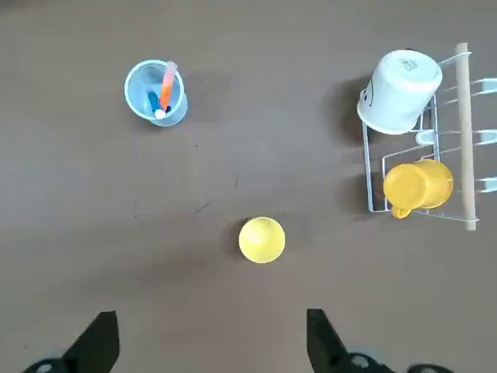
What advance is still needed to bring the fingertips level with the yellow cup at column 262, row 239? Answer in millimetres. 386
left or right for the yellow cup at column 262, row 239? right
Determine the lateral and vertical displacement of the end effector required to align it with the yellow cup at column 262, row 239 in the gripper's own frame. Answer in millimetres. right 58 and down 56
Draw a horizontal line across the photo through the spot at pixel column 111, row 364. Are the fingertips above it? yes
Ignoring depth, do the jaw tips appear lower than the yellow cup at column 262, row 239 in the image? yes
